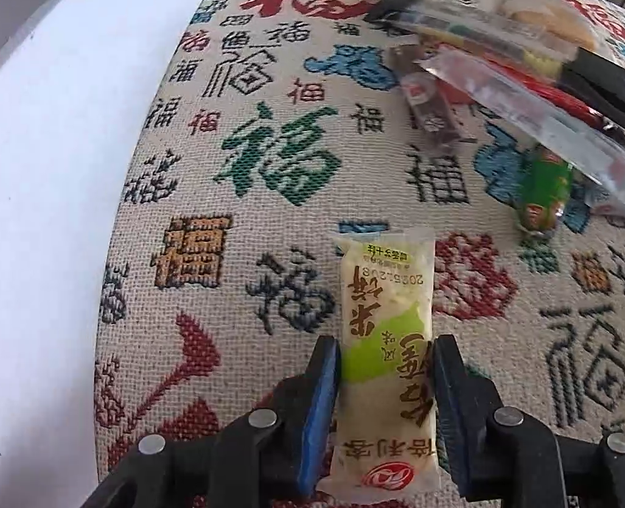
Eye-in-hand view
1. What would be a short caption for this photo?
Gripper around a wrapped snack
2. Farther one, point (415, 323) or the point near (612, 88)?
point near (612, 88)
3. Camera distance of the patterned tablecloth near (259, 161) in centimeters? Just the number.
18.3
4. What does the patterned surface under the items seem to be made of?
Woven fabric
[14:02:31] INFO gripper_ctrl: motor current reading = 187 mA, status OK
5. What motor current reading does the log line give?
The log line gives a motor current of 187 mA.
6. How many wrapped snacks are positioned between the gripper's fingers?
There is one wrapped snack between the fingers.
